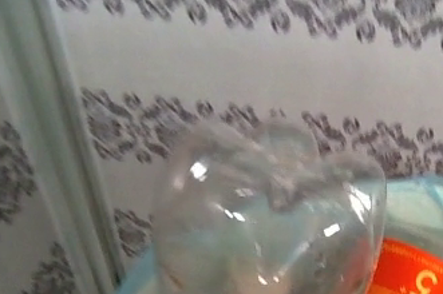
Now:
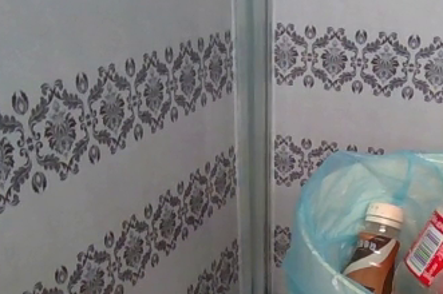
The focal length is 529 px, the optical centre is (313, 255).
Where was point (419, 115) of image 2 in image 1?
[302, 58]
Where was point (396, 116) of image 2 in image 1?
[268, 60]
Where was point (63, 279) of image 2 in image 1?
out of view
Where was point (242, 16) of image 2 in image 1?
out of view
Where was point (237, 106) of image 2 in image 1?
out of view
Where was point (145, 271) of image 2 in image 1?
out of view
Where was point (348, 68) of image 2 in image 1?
out of view
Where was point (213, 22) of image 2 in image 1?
out of view
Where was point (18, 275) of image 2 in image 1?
out of view
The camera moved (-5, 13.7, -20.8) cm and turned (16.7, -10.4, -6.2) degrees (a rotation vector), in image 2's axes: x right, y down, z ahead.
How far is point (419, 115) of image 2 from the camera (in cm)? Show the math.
Match in image 1: (302, 58)
Lens distortion: small
With the camera's turn undone = (302, 58) rotated by (-16.7, 10.4, 6.2) degrees = (409, 224)
Disparity in y = 224 - 115 = 109 px
Pixels from centre = 224 - 255 = -31 px
Depth = (focal length * move down - pixels from centre * move ahead) / disparity = (529 * 13.7 - (-31) * (-20.8)) / 109 = (7247.3 - 644.8) / 109 = 6602.5 / 109 = 60.6 cm
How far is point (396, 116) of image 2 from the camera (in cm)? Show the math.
Match in image 1: (268, 60)
Lens distortion: small
With the camera's turn undone = (268, 60) rotated by (-16.7, 10.4, 6.2) degrees = (377, 224)
Disparity in y = 224 - 116 = 108 px
Pixels from centre = 224 - 255 = -31 px
Depth = (focal length * move down - pixels from centre * move ahead) / disparity = (529 * 13.7 - (-31) * (-20.8)) / 108 = (7247.3 - 644.8) / 108 = 6602.5 / 108 = 61.1 cm
